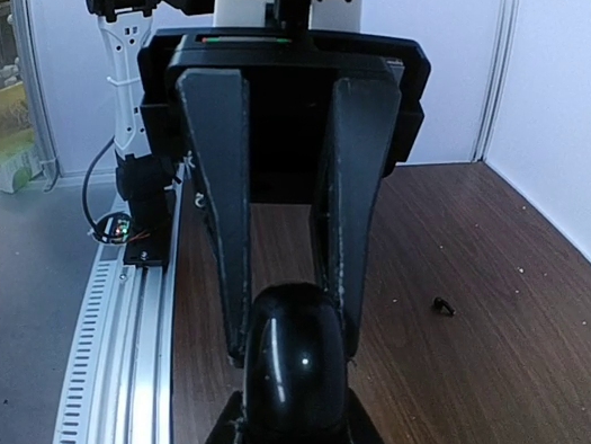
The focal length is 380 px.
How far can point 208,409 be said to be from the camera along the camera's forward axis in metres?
0.36

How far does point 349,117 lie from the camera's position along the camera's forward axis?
99 mm

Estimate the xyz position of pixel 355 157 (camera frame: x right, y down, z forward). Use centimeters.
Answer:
(1.5, -1.7, 9.7)

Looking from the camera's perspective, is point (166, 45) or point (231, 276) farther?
point (166, 45)

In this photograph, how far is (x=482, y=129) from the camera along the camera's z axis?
0.86m

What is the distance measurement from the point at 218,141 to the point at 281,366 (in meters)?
0.06

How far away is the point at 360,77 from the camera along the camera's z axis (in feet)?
0.34

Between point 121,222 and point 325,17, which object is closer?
point 325,17

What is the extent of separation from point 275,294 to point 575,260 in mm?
703

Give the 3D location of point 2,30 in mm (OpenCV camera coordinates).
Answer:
(-851, -545, 780)

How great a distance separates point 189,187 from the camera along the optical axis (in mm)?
707

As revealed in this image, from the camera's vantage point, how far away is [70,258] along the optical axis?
0.52m

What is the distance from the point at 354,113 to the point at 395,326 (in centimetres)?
40.6

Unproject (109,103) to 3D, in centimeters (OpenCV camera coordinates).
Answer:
(-36.3, -23.0, 66.1)

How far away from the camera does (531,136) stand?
28.15 inches

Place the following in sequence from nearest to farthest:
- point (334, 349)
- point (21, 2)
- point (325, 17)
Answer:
1. point (334, 349)
2. point (325, 17)
3. point (21, 2)

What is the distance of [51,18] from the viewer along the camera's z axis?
1.755 feet

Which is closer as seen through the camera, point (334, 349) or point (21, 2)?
point (334, 349)

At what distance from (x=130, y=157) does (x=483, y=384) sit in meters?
0.53

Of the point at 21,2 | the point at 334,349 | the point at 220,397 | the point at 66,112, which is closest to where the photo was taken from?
the point at 334,349

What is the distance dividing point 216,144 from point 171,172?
0.48 metres

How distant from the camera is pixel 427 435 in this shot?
13.22 inches

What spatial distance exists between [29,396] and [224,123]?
1.405ft
